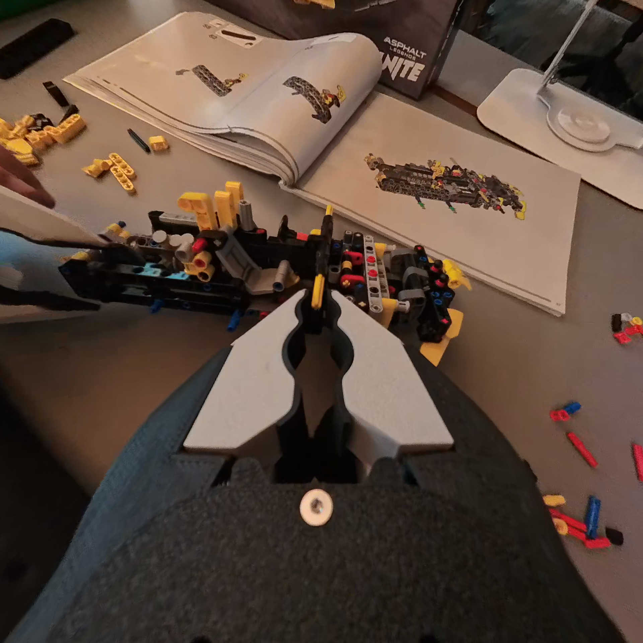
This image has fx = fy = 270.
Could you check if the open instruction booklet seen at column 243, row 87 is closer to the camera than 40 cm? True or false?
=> true
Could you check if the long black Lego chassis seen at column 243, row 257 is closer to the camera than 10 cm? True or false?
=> false
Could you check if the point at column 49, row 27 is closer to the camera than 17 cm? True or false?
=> false
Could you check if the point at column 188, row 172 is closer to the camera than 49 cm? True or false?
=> true
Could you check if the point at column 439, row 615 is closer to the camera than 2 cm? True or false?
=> false
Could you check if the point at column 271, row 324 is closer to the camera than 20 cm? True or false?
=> true
